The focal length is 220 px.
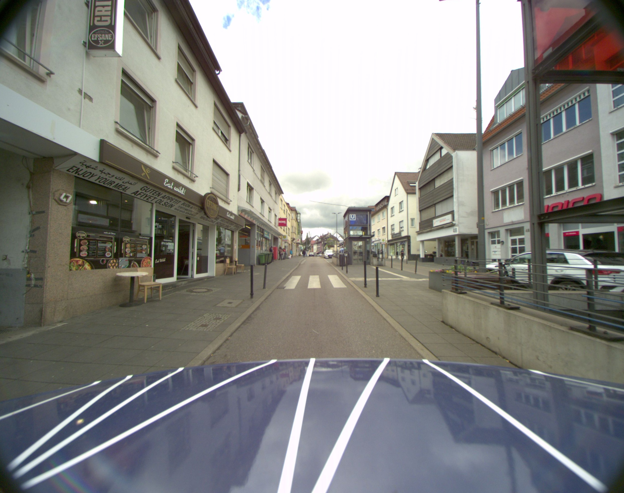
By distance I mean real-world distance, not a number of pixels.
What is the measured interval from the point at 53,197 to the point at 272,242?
21037 millimetres

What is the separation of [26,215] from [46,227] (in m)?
0.36

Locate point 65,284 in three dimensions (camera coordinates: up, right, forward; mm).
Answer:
(-671, -4708, 4156)

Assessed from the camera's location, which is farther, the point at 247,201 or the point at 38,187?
the point at 247,201

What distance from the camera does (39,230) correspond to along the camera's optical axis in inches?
149

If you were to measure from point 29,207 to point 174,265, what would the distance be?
14.1 ft

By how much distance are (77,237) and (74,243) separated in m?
0.14

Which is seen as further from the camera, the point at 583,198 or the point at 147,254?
the point at 583,198

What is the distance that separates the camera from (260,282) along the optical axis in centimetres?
1030

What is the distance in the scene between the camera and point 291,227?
144ft

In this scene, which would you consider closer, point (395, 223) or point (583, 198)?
point (583, 198)

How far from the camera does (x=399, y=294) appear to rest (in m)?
7.44

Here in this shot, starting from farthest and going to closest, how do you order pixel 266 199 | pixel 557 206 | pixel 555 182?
pixel 266 199, pixel 555 182, pixel 557 206

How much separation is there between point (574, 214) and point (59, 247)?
18.5 metres

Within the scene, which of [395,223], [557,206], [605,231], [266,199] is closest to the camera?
[605,231]

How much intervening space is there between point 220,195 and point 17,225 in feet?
25.7

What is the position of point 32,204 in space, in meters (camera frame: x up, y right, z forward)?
(0.76, -4.84, 3.78)

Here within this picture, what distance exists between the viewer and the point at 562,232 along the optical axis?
10.3 ft

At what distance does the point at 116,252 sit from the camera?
523cm

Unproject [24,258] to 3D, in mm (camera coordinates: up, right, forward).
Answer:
(-157, -4942, 3750)

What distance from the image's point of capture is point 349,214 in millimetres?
18989

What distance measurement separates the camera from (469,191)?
63.0 feet

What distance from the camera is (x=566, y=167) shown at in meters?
11.0
